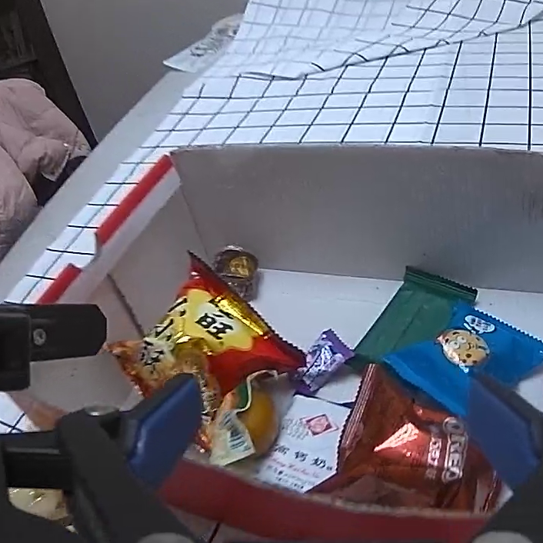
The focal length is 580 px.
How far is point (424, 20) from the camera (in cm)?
80.9
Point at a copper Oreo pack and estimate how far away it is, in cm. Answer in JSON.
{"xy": [409, 449], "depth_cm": 25.1}
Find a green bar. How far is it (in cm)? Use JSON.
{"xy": [409, 315], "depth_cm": 36.8}
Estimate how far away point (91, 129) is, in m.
1.382
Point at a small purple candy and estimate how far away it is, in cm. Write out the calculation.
Pixel: (320, 358)
Opposite edges: (295, 387), (341, 340)
Span in the image = √((341 - 295)² + (387 - 340)²) = 66 px
True span ≈ 4.1 cm
Distance from the camera = focal length · true span / span in the image = 580 · 4.1 / 66 = 36.0 cm
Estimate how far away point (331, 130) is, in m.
0.608
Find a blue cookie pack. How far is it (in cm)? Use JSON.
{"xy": [464, 351], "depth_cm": 30.0}
